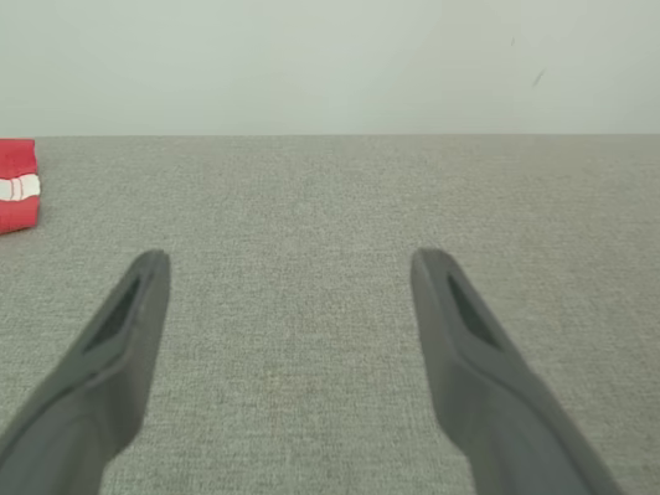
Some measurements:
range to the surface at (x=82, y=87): 58.6 centimeters
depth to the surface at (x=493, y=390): 7.9 centimeters
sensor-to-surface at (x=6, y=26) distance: 55.3 centimeters
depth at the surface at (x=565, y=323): 26.5 centimeters
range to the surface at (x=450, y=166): 40.1 centimeters
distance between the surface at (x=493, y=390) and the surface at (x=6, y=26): 62.6 centimeters
